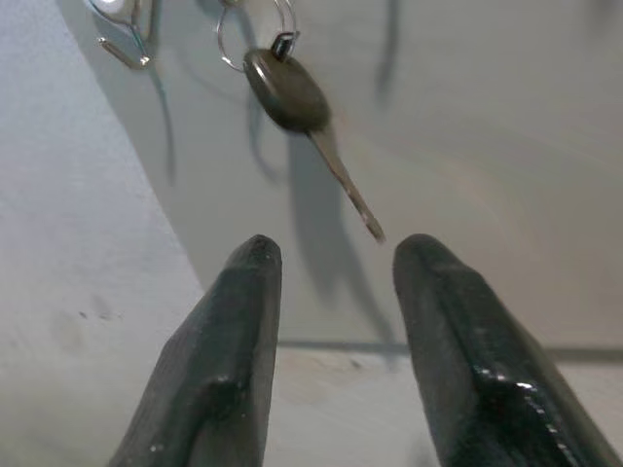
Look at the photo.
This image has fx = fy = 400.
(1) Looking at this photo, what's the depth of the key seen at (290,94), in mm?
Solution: Approximately 140 millimeters.
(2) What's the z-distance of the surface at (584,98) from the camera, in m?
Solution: Approximately 0.104 meters.
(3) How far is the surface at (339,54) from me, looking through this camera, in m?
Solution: Approximately 0.131 meters.
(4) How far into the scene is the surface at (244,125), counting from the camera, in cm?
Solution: Approximately 16.4 centimeters.
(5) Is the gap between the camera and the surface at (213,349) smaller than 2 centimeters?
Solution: No.
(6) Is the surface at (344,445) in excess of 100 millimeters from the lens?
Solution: Yes.
